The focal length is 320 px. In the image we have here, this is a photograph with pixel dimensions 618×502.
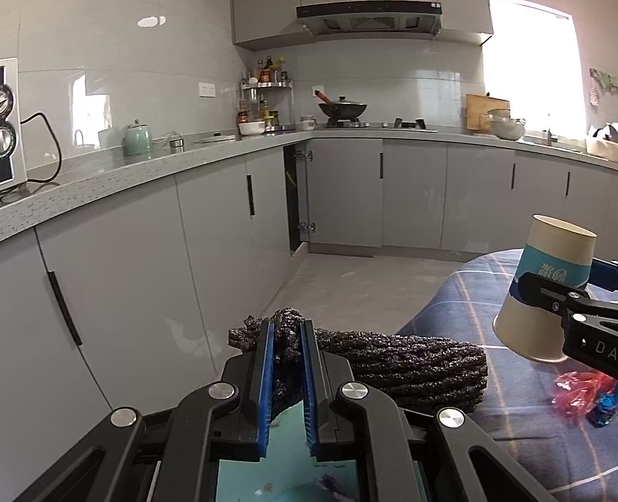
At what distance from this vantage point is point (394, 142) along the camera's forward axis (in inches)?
65.13

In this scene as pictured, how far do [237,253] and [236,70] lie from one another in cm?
158.2

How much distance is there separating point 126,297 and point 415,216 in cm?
161.2

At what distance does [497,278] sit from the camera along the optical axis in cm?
43.3

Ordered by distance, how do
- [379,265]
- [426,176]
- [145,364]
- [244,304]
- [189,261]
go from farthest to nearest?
[379,265] → [426,176] → [244,304] → [189,261] → [145,364]

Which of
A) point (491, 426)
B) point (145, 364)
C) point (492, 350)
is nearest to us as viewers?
point (491, 426)

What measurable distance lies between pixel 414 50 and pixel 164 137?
179.4cm

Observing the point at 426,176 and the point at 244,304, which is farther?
the point at 426,176

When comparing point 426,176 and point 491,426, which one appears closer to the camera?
point 491,426

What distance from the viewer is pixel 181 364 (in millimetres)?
755

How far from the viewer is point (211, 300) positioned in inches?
35.19

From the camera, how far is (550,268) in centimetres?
15.0

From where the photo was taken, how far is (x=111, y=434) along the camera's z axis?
53 mm

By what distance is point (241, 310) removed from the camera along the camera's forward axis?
1113 millimetres

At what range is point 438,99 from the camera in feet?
6.367

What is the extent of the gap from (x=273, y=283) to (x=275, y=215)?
30.6cm

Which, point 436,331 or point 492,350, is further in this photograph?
point 436,331

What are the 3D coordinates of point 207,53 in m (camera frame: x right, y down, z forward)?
(-0.589, -1.201, 1.576)

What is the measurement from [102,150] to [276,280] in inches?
37.55

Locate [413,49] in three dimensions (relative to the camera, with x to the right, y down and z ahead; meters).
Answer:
(0.777, -1.441, 1.851)

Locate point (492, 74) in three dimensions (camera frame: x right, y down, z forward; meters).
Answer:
(1.369, -1.274, 1.760)

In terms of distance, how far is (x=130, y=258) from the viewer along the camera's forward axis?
1.852 ft

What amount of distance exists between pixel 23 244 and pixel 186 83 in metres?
1.461
